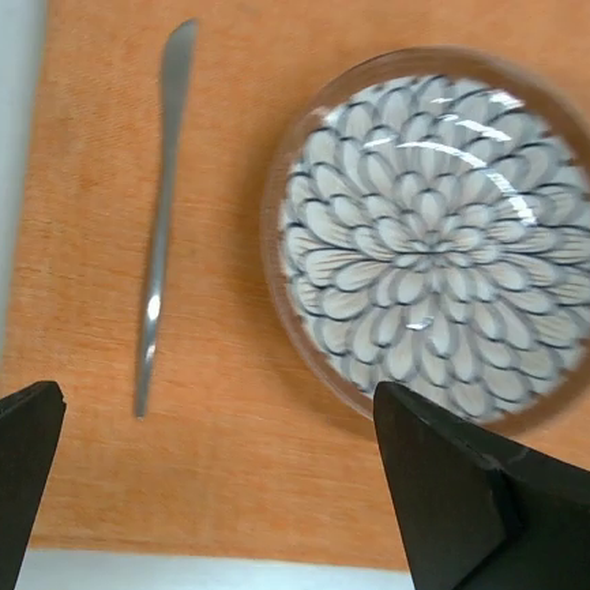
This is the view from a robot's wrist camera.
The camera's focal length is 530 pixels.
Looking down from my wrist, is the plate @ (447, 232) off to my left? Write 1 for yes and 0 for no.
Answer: 0
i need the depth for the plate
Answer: roughly 29.7cm
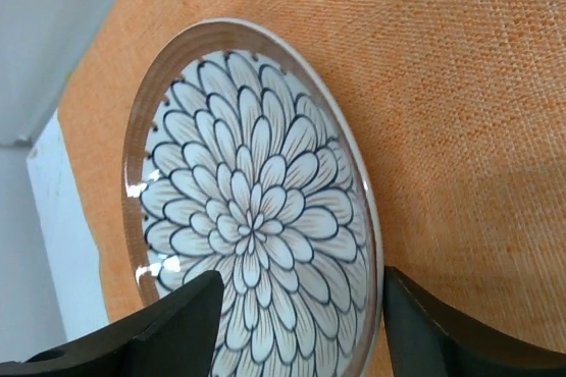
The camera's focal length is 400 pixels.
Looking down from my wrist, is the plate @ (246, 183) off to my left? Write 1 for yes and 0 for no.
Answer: 1
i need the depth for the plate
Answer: roughly 22.3cm
